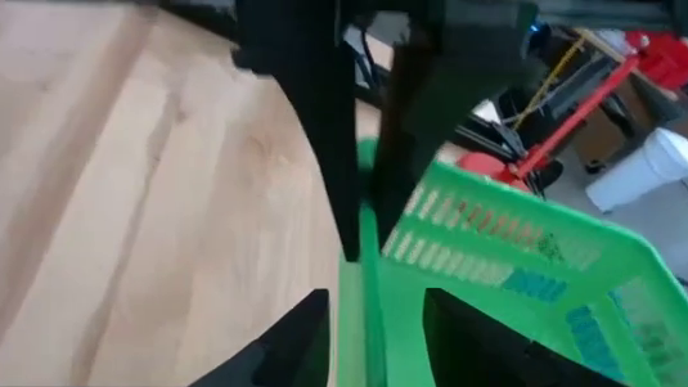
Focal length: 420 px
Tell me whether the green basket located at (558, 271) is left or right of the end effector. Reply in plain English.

Relative to the gripper, the green basket located at (558, 271) is on the right.

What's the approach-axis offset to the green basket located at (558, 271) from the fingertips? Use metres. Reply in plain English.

Along the gripper's pointing direction, the green basket located at (558, 271) lies ahead of the fingertips by 0.087 m.

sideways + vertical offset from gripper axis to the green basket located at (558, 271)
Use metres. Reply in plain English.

The in-plane displacement from the gripper axis to the green basket located at (558, 271) amounts to 0.097 m to the right and 0.033 m down.

